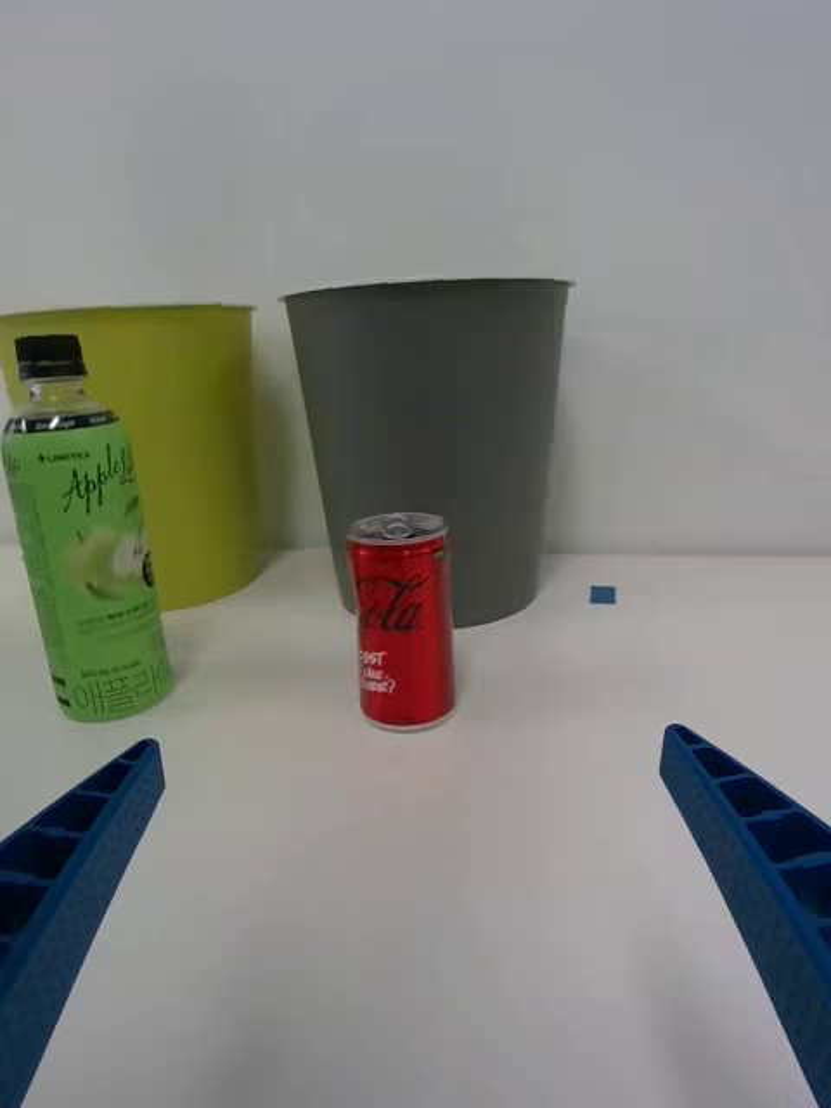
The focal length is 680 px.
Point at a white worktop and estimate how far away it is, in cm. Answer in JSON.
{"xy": [518, 899], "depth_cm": 24.7}
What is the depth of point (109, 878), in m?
0.12
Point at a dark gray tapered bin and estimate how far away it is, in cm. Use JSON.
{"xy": [435, 435], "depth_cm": 42.9}
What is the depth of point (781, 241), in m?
0.52
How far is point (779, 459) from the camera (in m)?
0.57
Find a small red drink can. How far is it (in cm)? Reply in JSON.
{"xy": [402, 624], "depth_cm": 33.3}
